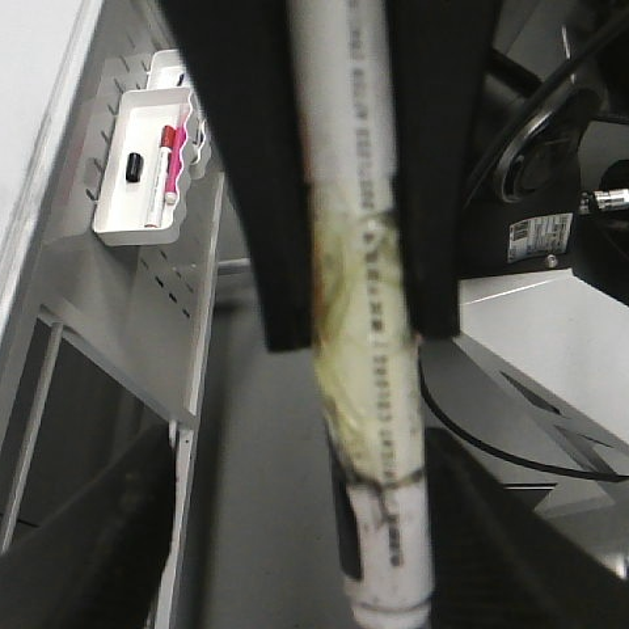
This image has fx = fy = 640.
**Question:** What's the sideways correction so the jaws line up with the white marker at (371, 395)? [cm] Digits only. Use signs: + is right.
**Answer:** +1.1

